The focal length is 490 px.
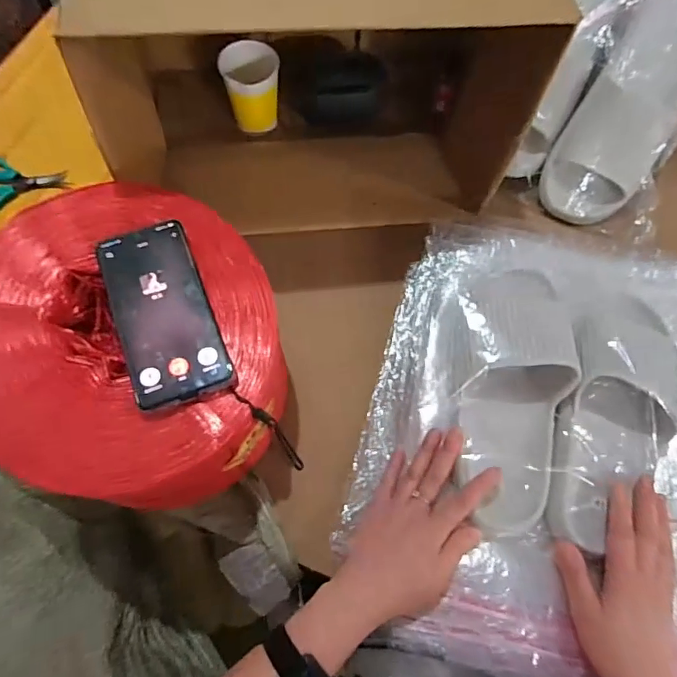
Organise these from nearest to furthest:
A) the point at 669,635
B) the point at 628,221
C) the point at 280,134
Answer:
the point at 669,635
the point at 628,221
the point at 280,134

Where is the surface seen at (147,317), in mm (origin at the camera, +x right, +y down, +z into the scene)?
(-156, -16, 401)

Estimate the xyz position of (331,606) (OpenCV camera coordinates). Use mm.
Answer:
(-6, 230, 402)

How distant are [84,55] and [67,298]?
193 millimetres

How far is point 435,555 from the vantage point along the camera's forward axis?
41.6cm

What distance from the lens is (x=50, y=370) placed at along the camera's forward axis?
0.385 meters

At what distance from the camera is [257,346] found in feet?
1.327

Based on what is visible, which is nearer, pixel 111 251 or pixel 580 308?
pixel 111 251

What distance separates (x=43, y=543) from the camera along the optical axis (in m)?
0.568

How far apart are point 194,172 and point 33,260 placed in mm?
238

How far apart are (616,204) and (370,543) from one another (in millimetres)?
509

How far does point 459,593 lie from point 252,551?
18.9cm

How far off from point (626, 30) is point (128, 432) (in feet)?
2.159

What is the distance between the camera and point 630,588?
1.323 feet

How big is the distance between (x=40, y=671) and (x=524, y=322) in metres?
0.617

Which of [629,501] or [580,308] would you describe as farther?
[580,308]

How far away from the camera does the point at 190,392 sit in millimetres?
375

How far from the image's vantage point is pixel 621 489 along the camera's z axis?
442 mm

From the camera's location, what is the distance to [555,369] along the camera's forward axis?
1.480 feet

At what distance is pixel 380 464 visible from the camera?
1.588 ft

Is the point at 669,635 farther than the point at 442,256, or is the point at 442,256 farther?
the point at 442,256

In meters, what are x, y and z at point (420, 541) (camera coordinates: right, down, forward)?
(0.073, 0.182, 0.421)

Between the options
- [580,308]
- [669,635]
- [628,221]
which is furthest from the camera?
[628,221]
